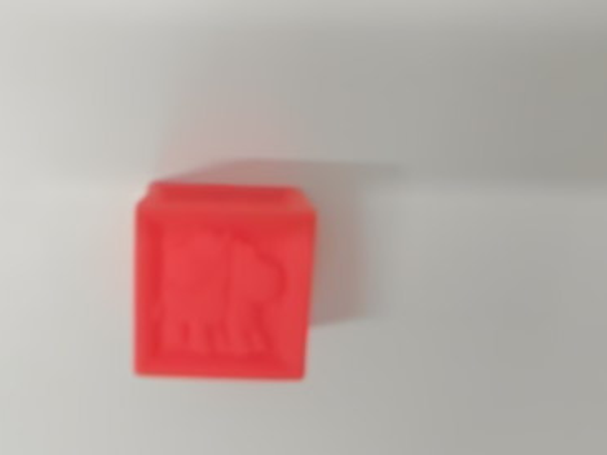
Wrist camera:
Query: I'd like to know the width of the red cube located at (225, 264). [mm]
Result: 53 mm
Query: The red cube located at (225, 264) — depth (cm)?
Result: 25.1 cm
